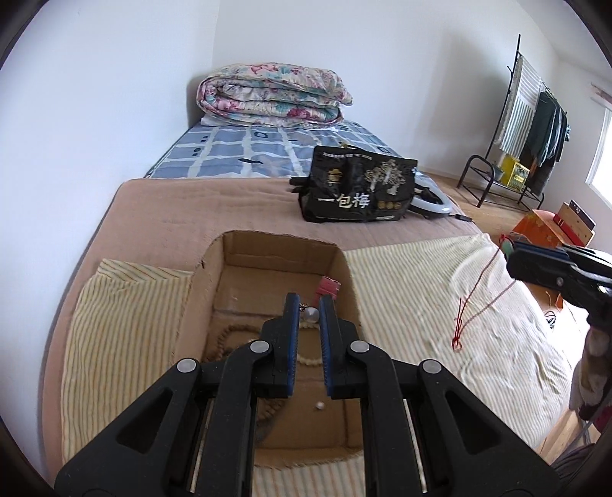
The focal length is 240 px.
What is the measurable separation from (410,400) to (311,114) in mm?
1186

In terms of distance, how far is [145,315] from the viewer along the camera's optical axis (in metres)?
0.237

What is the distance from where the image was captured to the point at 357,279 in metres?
0.355

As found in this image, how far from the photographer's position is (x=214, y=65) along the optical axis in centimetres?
109.8

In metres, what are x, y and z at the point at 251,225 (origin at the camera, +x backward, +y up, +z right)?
(-0.422, 0.029, -0.100)

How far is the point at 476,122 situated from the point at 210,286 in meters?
2.500

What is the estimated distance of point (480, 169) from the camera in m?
1.754

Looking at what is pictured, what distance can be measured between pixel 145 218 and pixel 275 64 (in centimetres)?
94.6

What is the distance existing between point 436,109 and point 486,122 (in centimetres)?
70.9

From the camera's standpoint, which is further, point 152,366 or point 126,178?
point 126,178

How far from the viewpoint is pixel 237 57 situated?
1099 mm

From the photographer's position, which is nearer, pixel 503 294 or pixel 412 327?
pixel 412 327

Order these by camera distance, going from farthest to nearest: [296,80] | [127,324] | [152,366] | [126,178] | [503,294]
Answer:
[296,80]
[126,178]
[503,294]
[127,324]
[152,366]

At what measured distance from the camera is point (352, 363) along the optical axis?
0.074m

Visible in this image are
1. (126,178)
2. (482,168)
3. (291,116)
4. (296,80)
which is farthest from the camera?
(482,168)

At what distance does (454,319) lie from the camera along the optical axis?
0.315 meters

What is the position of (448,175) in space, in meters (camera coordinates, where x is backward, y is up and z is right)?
(-2.000, 0.663, 1.424)

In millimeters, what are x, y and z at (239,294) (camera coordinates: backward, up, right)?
(-293, -69, -87)

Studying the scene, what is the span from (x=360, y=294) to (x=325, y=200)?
0.188 meters

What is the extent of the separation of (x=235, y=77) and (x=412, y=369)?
1117mm

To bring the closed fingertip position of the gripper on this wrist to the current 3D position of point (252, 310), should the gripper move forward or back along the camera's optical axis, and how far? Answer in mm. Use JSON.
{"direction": "forward", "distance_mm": 149}

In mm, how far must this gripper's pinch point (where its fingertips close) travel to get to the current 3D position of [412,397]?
80

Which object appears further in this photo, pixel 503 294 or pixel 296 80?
pixel 296 80

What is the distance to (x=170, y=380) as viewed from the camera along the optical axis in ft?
0.186

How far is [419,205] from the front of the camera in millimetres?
533

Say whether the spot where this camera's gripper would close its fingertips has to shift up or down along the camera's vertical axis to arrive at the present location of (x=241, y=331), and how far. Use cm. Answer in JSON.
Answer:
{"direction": "down", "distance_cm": 7.1}

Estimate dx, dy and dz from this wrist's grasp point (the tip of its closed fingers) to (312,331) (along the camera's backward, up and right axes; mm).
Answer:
(-142, -75, 7)
